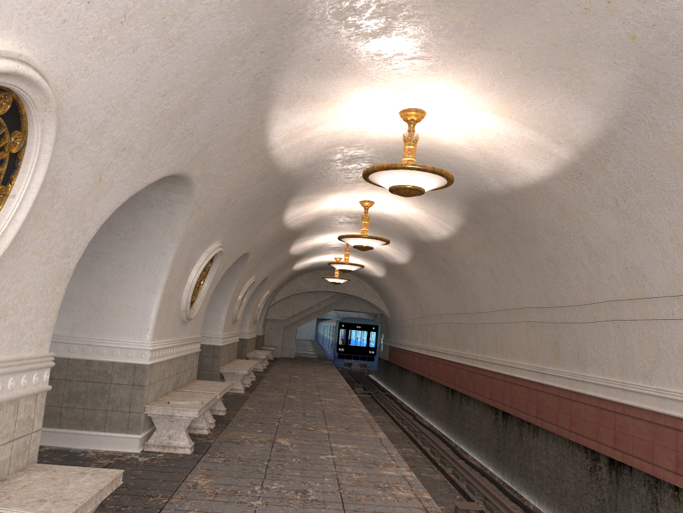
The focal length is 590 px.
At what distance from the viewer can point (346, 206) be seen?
11769 mm

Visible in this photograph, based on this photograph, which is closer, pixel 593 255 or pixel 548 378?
pixel 593 255

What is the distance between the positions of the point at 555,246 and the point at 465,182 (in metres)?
1.55

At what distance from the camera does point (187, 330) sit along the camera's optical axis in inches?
347

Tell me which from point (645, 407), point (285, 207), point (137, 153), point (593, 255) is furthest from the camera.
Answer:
point (285, 207)

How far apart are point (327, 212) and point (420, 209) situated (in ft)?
7.06

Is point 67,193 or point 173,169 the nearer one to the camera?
point 67,193

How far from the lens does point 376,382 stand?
29753 mm

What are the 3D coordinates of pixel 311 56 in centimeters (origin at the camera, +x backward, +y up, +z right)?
(-483, 163, -24)

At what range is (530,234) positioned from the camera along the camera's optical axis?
27.7 ft

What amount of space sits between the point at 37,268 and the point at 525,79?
4.24 meters

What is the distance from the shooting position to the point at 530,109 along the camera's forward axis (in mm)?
5802

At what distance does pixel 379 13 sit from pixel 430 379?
1477 cm

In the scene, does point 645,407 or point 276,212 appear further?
point 276,212

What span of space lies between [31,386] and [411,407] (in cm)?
1782

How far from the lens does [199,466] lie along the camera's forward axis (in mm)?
6236

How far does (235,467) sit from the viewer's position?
20.7 feet

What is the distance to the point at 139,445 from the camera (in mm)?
6692

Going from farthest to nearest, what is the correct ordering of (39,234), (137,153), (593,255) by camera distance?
(593,255), (137,153), (39,234)

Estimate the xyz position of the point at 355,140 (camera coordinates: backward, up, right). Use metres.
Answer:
(-7.53, 1.47, 0.17)

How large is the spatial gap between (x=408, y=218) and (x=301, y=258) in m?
7.56

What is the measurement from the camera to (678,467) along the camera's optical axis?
592 centimetres

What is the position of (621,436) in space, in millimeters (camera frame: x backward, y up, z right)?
(-6998, -2127, 3318)
